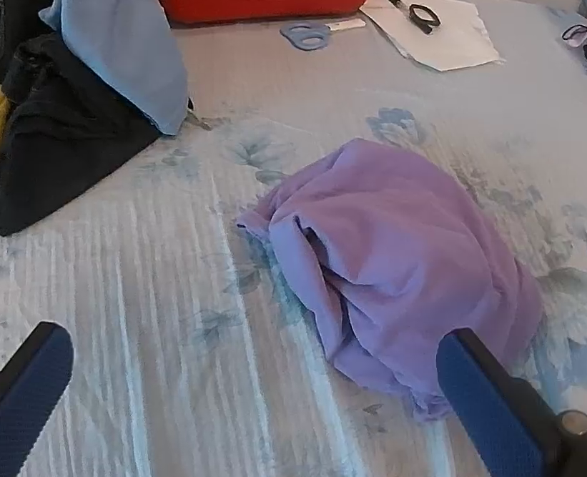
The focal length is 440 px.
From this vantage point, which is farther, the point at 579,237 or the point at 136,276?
the point at 579,237

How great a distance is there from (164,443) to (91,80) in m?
0.313

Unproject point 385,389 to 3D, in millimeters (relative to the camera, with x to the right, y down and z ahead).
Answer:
(68, 110, 304)

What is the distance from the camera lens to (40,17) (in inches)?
13.11

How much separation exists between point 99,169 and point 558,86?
0.624 metres

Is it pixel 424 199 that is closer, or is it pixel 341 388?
pixel 341 388

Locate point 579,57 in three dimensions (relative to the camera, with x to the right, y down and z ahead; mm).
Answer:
(512, -297, 604)

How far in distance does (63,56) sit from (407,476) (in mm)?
441

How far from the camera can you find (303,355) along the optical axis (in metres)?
0.320

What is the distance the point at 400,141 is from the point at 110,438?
385mm

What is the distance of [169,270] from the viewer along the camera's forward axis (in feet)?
1.140

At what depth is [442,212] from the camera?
359mm

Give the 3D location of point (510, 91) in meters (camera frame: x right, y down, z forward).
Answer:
(0.298, -0.189, 0.519)

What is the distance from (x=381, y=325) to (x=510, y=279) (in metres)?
0.143

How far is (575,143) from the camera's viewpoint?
1.564 ft

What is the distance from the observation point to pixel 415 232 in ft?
0.944

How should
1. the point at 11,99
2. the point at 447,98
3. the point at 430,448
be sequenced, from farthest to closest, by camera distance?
the point at 447,98
the point at 11,99
the point at 430,448

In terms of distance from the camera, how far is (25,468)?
0.807 ft

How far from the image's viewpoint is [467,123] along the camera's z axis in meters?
0.474

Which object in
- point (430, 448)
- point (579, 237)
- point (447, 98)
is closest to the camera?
point (430, 448)

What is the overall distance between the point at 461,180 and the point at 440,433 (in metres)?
0.248

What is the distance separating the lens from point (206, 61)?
50.0 cm

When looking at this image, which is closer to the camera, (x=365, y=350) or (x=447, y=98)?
(x=365, y=350)
